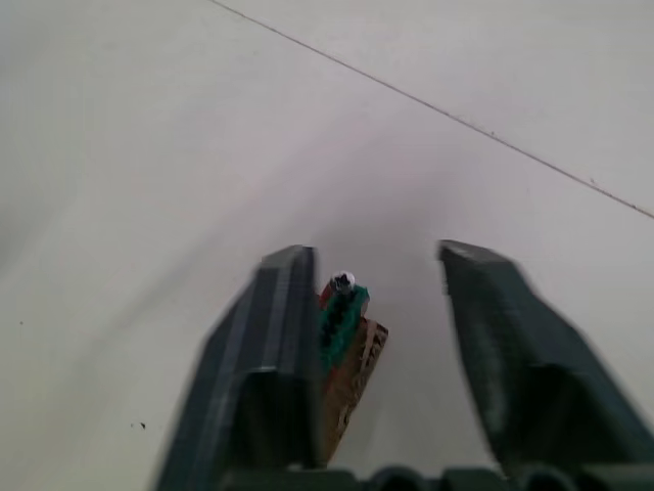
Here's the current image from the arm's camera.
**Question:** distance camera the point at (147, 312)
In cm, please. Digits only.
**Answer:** 12.5

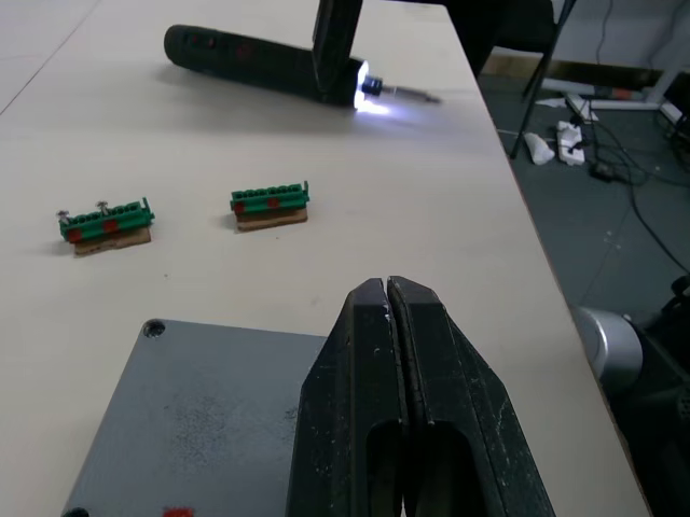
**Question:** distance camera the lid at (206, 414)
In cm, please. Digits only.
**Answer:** 13.1

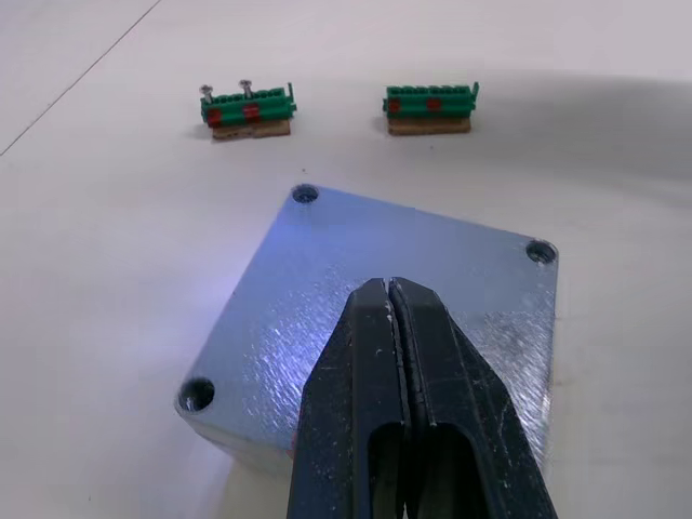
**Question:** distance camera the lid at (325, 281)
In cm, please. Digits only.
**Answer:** 11.0

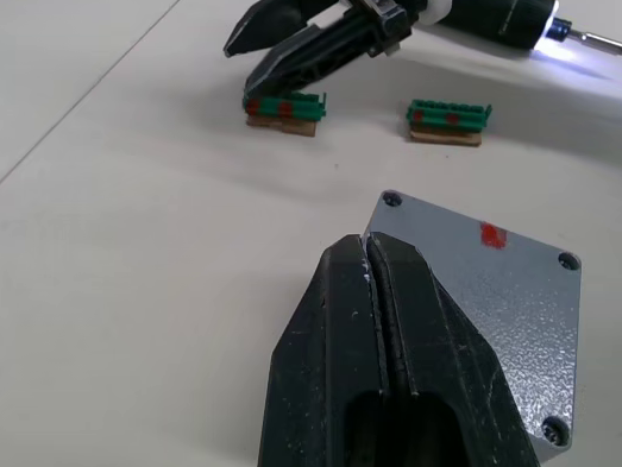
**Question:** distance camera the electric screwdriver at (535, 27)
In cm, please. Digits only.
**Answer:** 30.5

